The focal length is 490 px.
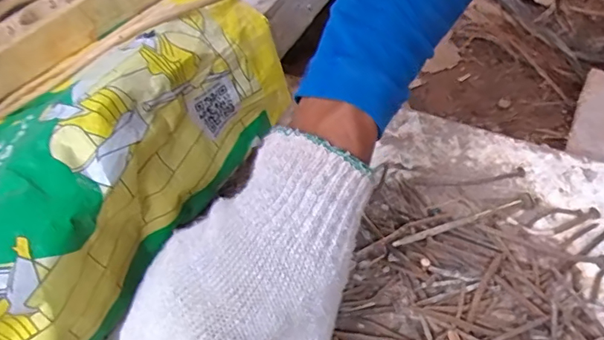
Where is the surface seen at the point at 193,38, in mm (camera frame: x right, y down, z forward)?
(-70, -84, 310)

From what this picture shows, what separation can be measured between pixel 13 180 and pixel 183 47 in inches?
4.88

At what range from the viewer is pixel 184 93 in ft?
1.02

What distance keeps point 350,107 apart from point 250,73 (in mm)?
115

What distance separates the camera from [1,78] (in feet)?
1.37

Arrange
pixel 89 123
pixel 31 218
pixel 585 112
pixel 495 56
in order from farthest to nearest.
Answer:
1. pixel 495 56
2. pixel 585 112
3. pixel 89 123
4. pixel 31 218

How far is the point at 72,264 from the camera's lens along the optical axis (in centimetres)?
23.9

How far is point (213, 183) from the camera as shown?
0.34 meters

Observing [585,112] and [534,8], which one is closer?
[585,112]

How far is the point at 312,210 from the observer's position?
0.768 feet

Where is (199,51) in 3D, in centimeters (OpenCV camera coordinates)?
(-6.5, -7.5, 30.7)

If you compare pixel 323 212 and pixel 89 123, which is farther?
pixel 89 123

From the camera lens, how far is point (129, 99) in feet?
0.91

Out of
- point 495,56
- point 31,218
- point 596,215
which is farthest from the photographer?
point 495,56

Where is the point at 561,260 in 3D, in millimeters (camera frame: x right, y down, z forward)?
(160, 56, 312)

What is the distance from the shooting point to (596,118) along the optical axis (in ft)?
1.40

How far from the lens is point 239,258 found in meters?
0.23

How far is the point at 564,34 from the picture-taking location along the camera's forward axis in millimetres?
526

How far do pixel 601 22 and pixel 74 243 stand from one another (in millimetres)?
551

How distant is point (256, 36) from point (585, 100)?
0.29 meters

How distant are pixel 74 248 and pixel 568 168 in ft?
1.07

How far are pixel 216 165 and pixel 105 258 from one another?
0.10m

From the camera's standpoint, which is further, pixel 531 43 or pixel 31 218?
pixel 531 43
